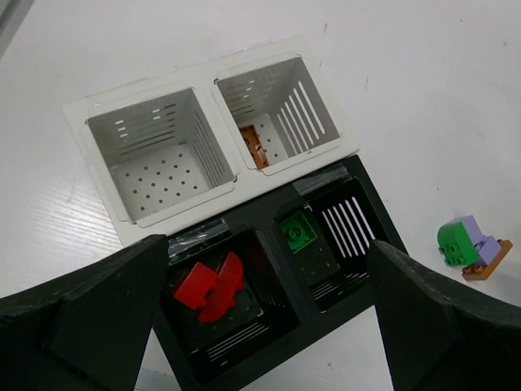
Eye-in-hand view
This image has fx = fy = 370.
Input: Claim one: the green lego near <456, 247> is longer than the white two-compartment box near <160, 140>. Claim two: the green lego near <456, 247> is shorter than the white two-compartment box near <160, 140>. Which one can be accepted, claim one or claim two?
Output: claim two
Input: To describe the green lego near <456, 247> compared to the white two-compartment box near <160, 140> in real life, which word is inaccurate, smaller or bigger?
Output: bigger
